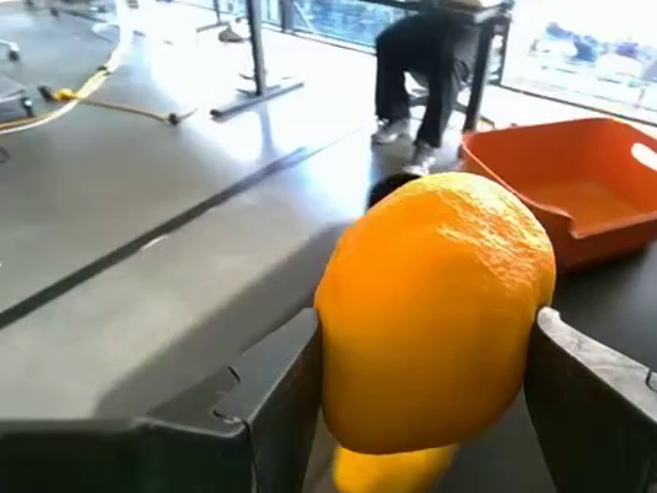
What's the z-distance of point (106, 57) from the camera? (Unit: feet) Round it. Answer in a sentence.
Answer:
Point (106, 57) sits 12 feet from the camera.
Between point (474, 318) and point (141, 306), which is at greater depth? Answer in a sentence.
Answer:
Of point (474, 318) and point (141, 306), the more distant from the viewpoint is point (141, 306).
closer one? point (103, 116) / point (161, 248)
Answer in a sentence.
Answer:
Comparing point (103, 116) with point (161, 248), the nearer to the camera is point (161, 248).
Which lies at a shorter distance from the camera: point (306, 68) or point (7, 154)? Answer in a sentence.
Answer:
Between point (7, 154) and point (306, 68), the nearer to the camera turns out to be point (7, 154).
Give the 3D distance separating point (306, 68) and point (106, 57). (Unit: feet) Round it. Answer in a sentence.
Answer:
A straight line from point (306, 68) to point (106, 57) would be 5 feet long.
